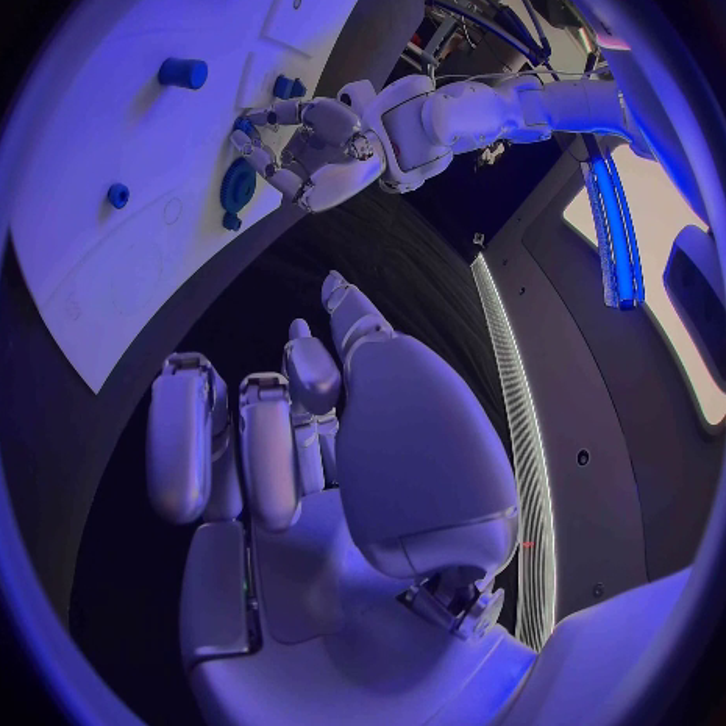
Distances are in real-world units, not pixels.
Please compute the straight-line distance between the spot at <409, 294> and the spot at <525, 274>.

1.68m

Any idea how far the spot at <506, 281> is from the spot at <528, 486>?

1.83m

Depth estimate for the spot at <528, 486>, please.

1.18m

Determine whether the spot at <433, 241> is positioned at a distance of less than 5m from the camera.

Yes

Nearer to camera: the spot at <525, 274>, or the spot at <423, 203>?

The spot at <525, 274>

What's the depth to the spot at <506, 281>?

2.10m

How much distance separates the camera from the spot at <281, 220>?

0.44m

